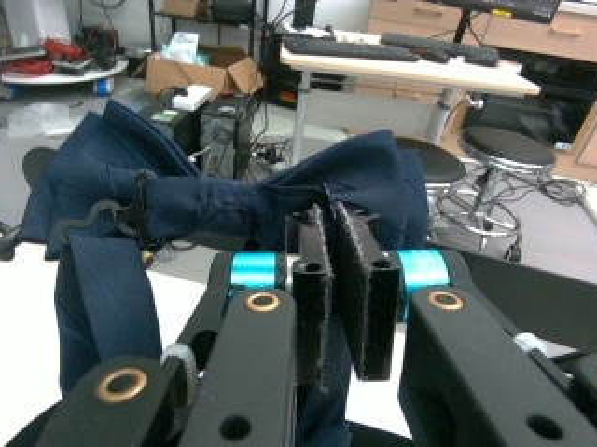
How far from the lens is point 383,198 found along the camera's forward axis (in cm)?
11.9

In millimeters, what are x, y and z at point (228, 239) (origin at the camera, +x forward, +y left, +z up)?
(133, 23, -5)

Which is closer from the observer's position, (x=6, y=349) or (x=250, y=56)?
(x=6, y=349)

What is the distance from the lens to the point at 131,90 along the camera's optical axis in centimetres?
265.8

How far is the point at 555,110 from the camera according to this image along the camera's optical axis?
2244 mm

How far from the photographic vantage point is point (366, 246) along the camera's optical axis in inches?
3.38

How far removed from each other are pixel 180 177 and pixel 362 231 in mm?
65

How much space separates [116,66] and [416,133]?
2034 millimetres

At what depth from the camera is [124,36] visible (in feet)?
9.577

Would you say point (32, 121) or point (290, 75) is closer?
point (32, 121)

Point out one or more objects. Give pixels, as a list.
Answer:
- dark blue bow tie (217,200)

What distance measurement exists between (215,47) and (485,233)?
1.918 metres

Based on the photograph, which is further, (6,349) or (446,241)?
(446,241)

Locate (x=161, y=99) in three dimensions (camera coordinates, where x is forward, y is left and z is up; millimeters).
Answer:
(1578, 541, 490)

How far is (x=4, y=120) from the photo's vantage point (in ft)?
6.709

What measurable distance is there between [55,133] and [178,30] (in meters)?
1.311

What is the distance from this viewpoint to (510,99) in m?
2.259

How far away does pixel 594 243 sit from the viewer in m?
1.838
